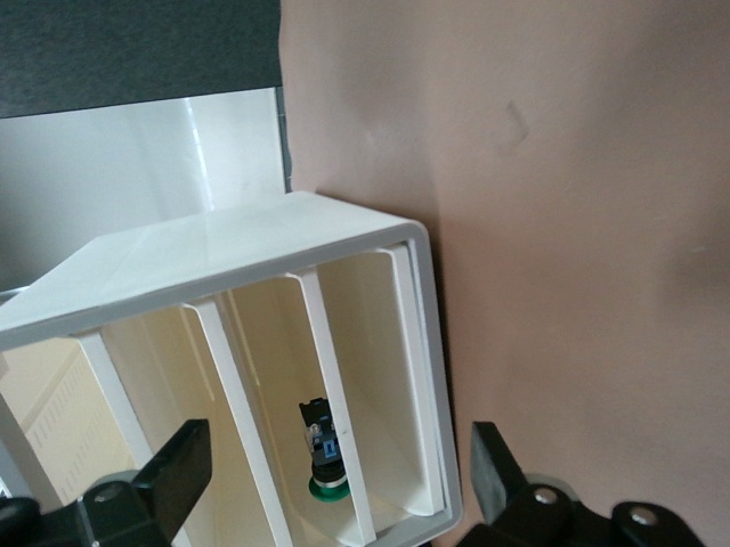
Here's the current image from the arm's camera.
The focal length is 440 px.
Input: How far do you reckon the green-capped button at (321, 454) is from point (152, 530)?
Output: The segment joining the green-capped button at (321, 454) and point (152, 530) has a length of 0.269m.
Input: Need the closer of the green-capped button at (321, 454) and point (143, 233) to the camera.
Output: Comparing how far the green-capped button at (321, 454) and point (143, 233) are from the camera, the nearer is the green-capped button at (321, 454).
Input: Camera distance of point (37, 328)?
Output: Seen from the camera, point (37, 328) lies at a depth of 0.242m.
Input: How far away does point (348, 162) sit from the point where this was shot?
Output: From the viewpoint of this photo, point (348, 162) is 0.455m away.
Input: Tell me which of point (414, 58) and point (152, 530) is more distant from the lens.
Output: From the camera's viewpoint, the farther of point (414, 58) and point (152, 530) is point (414, 58).
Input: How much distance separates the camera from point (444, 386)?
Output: Point (444, 386) sits 0.349m from the camera.
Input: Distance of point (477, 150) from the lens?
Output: Measured from the camera, point (477, 150) is 0.245m away.
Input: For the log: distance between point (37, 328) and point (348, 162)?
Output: The estimated distance from point (348, 162) to point (37, 328) is 0.306m.
